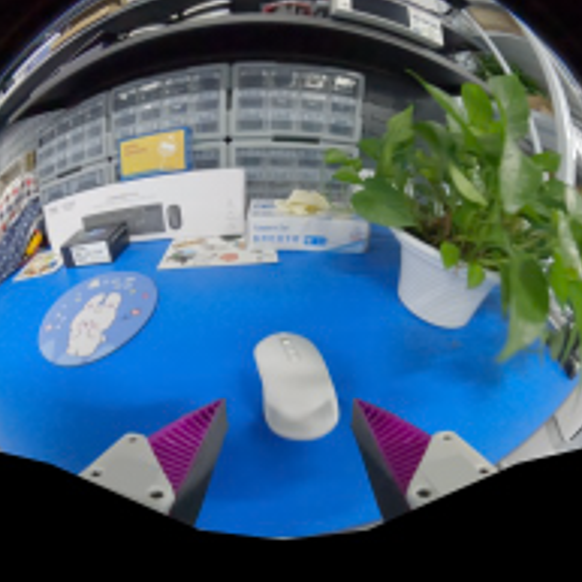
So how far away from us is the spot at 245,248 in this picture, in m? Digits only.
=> 0.476
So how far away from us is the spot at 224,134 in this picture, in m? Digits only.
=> 0.461
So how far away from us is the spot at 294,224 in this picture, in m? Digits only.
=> 0.448
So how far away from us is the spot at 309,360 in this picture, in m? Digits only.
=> 0.234
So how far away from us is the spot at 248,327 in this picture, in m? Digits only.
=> 0.305
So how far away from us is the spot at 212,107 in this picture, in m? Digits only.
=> 0.422
